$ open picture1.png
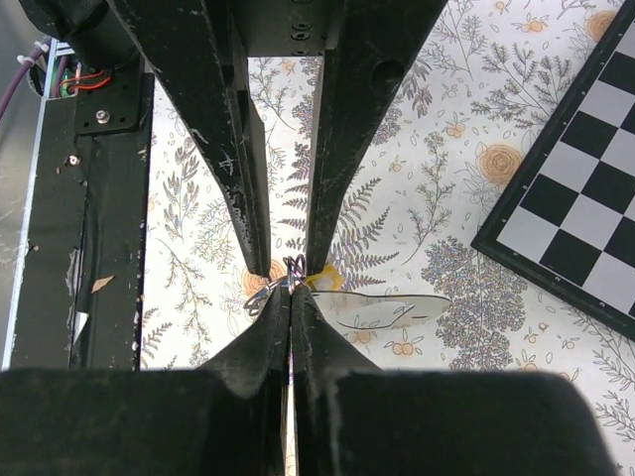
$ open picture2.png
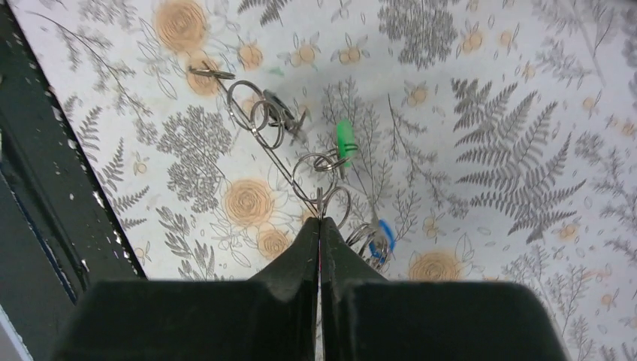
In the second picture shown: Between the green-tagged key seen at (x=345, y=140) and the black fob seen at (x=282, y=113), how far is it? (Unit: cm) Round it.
5 cm

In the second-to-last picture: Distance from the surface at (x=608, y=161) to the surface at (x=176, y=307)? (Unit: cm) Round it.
39 cm

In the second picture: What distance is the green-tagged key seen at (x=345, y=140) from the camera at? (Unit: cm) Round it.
26 cm

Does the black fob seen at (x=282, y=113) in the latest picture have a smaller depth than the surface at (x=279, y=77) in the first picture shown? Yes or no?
Yes

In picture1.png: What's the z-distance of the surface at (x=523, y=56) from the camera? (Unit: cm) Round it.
43 cm

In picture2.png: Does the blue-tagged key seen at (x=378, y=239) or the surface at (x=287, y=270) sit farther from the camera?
The blue-tagged key seen at (x=378, y=239)

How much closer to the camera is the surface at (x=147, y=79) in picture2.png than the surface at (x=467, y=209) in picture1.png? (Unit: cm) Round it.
13 cm

